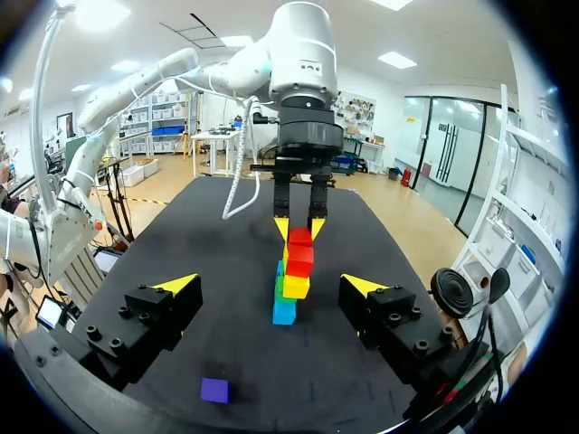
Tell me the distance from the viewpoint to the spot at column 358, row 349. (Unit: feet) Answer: 0.7 feet
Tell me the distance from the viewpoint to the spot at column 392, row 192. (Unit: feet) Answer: 10.5 feet
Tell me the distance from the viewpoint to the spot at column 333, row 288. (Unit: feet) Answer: 1.0 feet
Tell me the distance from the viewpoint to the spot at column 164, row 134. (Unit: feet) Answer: 12.6 feet
